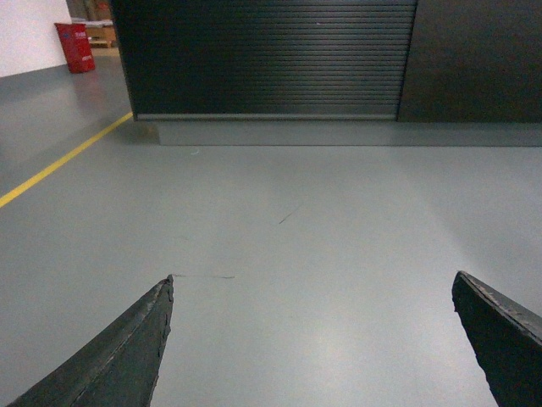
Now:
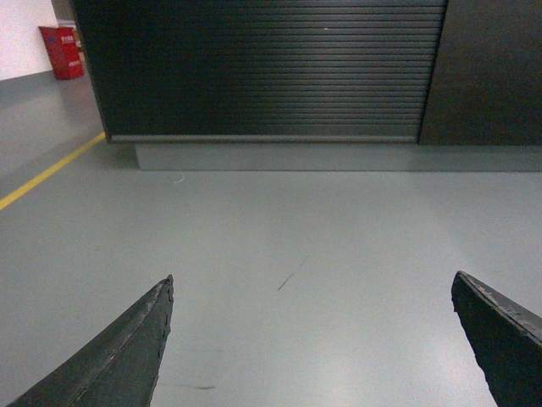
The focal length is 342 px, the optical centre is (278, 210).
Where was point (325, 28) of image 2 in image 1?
[317, 23]
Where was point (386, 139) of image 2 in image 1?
[370, 117]
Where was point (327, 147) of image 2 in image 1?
[320, 124]
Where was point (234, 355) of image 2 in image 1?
[249, 264]
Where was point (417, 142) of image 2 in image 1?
[396, 119]
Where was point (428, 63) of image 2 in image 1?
[403, 52]
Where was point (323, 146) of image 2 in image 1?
[317, 124]
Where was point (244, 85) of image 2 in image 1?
[251, 71]
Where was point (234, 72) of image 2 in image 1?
[242, 60]
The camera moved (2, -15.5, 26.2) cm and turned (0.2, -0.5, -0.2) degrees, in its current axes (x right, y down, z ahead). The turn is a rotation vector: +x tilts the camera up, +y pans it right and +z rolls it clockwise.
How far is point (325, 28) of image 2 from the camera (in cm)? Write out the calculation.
In image 1: (317, 23)
Lens distortion: small
Corrected for the turn = (317, 23) rotated by (-0.2, 0.5, 0.2) degrees = (321, 24)
Disparity in x = 321 - 325 = -4 px, too small to triangulate
Depth ≈ 121.7 cm
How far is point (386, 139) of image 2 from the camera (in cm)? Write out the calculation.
In image 1: (370, 117)
Lens distortion: small
Corrected for the turn = (370, 117) rotated by (-0.2, 0.5, 0.2) degrees = (373, 118)
Disparity in y = 118 - 139 = -21 px
Pixels from centre = 118 - 210 = -92 px
Depth = (focal length × move down - pixels from centre × move ahead) / disparity = (342 × (-15.5) - (-92) × 26.2) / (-21) = (-5301 - (-2410.4)) / (-21) = -2890.6 / (-21) = 137.6 cm
